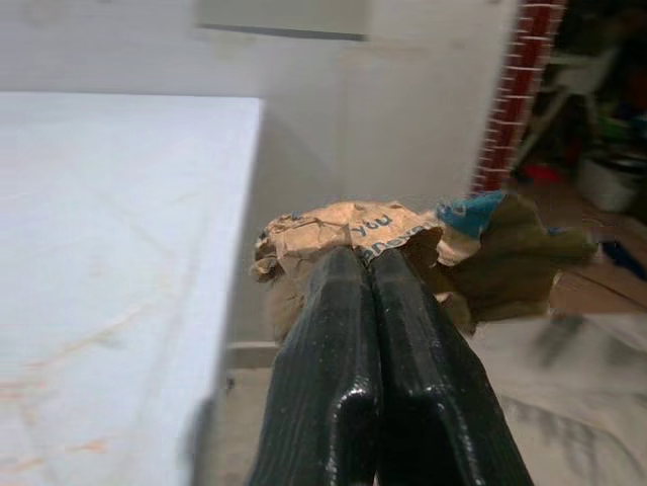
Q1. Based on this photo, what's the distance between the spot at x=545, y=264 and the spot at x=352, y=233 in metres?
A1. My estimate is 0.056 m.

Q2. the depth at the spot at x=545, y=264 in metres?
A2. The camera is 0.115 m from the spot at x=545, y=264.

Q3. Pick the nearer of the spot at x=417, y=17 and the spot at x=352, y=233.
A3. Pretty sure it's the spot at x=352, y=233.

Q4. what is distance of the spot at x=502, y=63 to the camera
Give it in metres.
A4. The depth is 0.821 m.

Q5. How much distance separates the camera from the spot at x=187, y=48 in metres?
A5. Roughly 0.813 m.

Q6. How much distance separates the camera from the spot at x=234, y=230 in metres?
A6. It's 0.365 m away.

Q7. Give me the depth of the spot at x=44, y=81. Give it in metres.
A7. Approximately 0.838 m.

